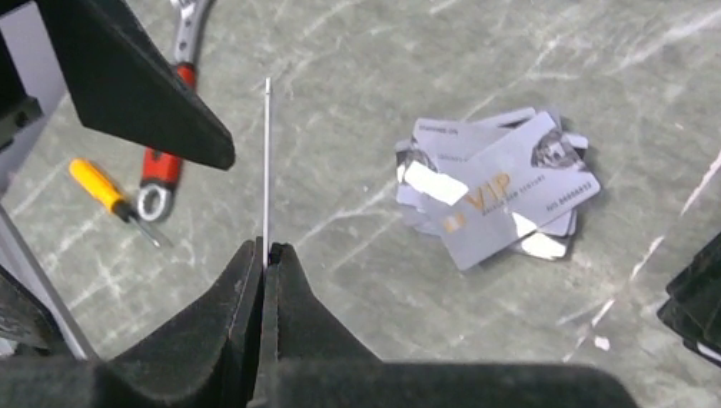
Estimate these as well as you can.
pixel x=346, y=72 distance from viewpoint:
44 cm
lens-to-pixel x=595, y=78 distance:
36 cm
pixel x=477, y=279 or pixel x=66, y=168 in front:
Pixel x=477, y=279
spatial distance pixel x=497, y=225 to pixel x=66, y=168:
42 cm
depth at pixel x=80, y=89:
22 cm
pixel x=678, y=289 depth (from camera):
31 cm
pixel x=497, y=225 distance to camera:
35 cm
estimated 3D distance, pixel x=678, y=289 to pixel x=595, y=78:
12 cm
